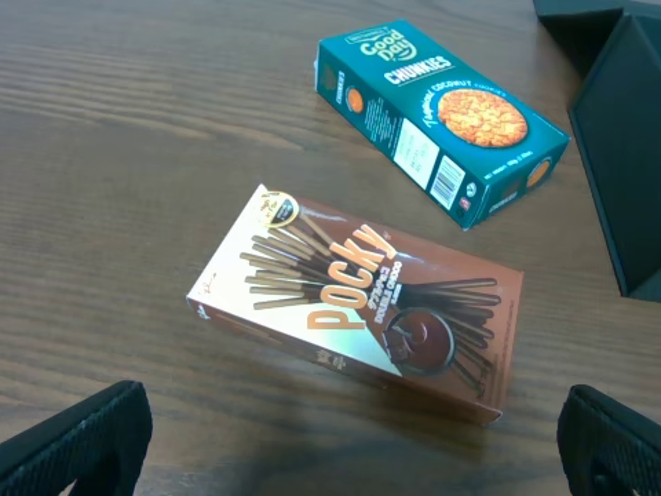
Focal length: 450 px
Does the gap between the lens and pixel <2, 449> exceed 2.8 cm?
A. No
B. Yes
B. Yes

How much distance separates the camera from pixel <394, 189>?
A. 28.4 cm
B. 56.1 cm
A. 28.4 cm

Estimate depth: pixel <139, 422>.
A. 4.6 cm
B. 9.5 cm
B. 9.5 cm

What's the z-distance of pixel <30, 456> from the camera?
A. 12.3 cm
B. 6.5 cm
B. 6.5 cm

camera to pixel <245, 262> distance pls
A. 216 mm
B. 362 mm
A. 216 mm

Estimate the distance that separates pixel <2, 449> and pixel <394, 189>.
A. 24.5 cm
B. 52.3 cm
A. 24.5 cm

